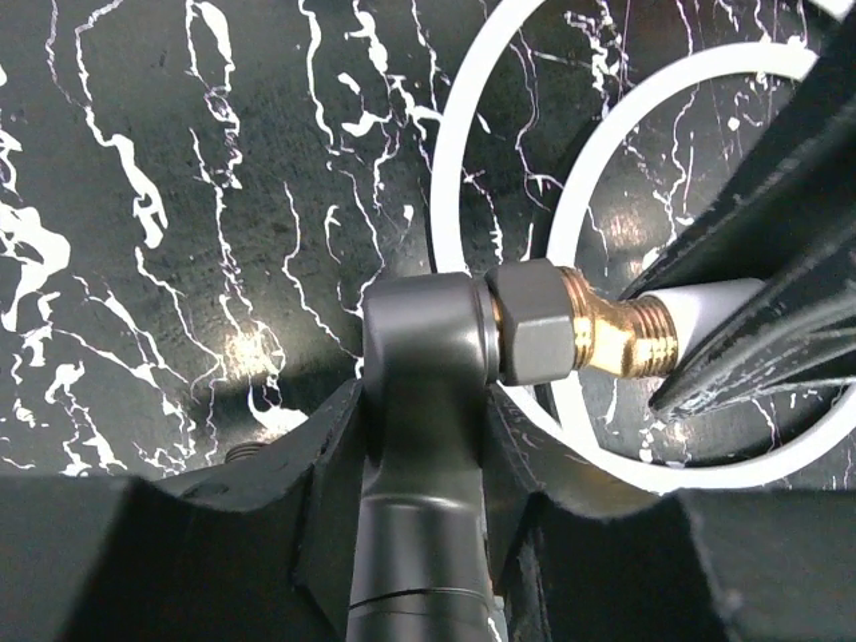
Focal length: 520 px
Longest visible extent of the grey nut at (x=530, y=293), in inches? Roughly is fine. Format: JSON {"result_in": 1}
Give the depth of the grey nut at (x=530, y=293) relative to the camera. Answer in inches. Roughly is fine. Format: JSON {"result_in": 4}
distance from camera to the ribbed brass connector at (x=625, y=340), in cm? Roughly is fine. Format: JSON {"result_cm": 11}
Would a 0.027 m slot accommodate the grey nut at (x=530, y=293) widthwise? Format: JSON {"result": true}
